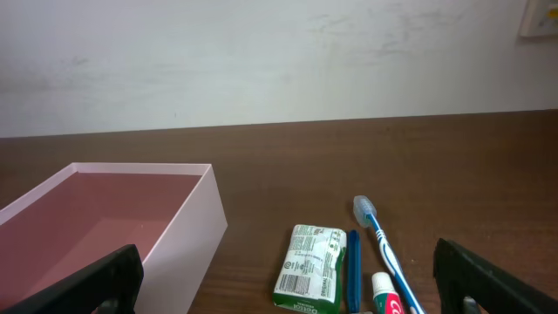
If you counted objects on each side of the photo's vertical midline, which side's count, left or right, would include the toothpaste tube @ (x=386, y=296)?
Right.
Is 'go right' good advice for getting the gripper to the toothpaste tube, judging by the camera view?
Yes.
